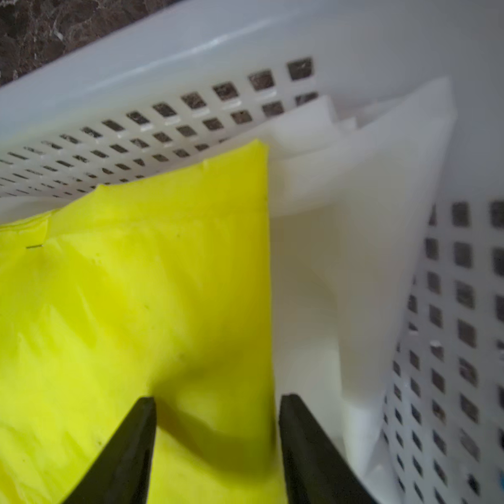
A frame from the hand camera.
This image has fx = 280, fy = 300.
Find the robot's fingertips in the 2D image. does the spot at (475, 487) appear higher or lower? lower
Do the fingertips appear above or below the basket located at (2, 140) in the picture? below
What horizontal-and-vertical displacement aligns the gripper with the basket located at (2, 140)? 3.1 in to the left and 3.0 in up
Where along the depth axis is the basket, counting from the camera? 4.1 in
